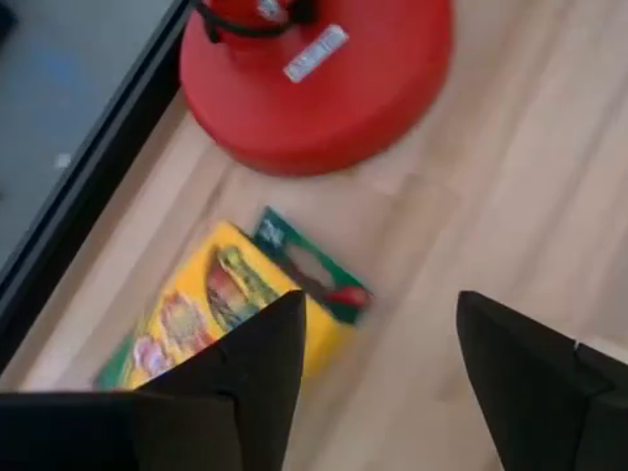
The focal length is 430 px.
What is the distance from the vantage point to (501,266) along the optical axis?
0.17m

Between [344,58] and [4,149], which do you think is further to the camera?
[4,149]

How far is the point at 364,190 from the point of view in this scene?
0.681ft

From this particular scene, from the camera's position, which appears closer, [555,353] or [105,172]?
[555,353]

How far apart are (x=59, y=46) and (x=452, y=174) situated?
2.12 m

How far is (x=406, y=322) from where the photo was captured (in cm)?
18.2

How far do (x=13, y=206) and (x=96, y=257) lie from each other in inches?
66.25

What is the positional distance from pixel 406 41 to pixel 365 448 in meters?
0.18

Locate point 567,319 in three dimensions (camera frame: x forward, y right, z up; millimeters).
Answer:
(159, 100, -33)

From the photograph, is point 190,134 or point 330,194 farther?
point 190,134

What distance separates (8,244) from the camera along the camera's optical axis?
1578mm

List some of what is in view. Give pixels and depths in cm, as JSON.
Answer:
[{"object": "yellow-and-green crayon box", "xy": [217, 315], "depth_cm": 18.3}]

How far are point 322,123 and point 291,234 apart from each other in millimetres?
56

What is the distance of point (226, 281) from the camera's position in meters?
0.19

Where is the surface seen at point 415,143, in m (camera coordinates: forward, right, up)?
(0.204, 0.050, 0.045)

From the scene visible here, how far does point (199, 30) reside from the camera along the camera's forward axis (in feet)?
0.79

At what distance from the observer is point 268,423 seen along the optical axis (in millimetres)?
75

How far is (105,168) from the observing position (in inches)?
10.35
